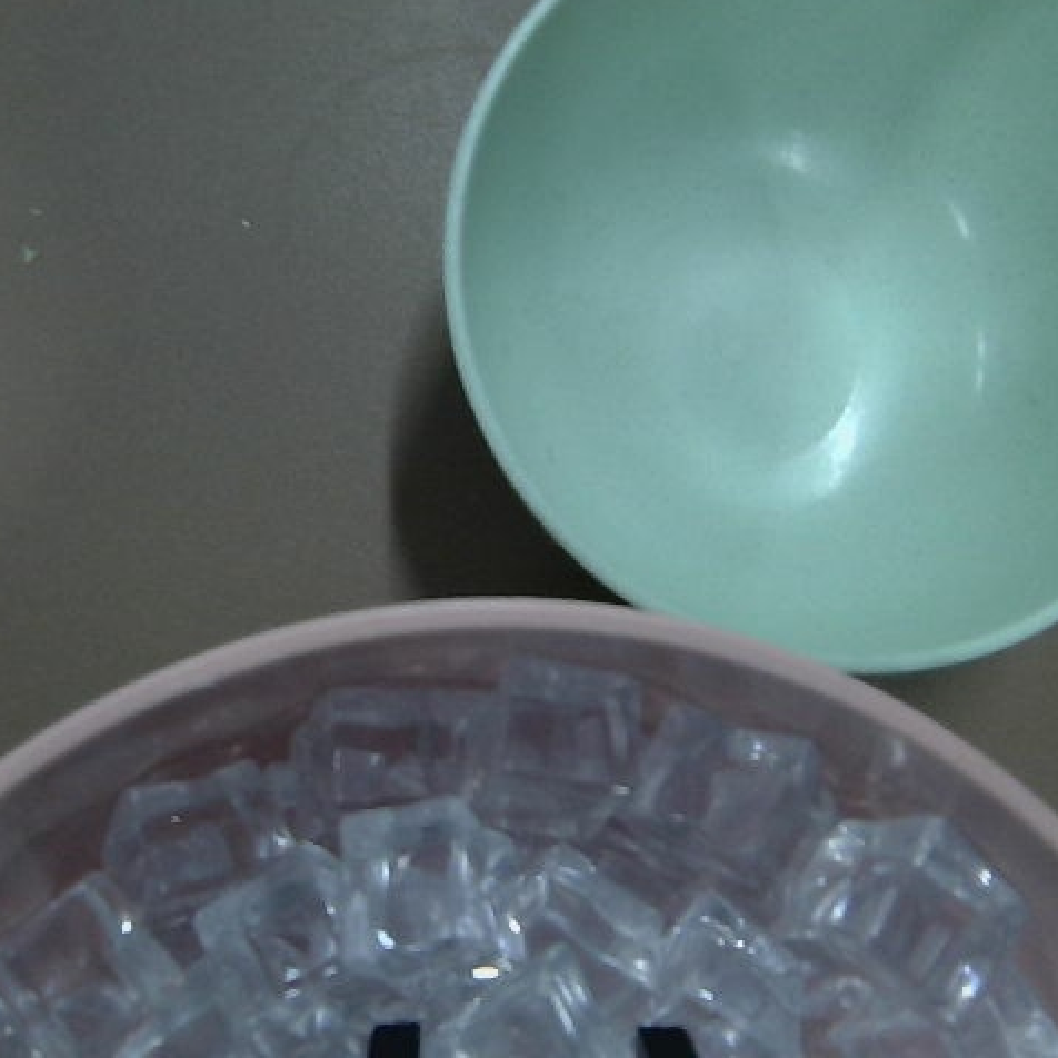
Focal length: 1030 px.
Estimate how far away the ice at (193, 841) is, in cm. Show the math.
Physical size ≈ 2.2 cm
Edges: (131, 788), (237, 879)
Size in pixels = √((237 − 131)² + (879 − 788)²) = 140 px
Distance = focal length × physical size ÷ size in pixels = 1030 × 2.2 ÷ 140 = 16.2 cm
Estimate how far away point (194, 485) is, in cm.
21.9
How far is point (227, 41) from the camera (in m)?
0.23
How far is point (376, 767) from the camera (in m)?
0.16
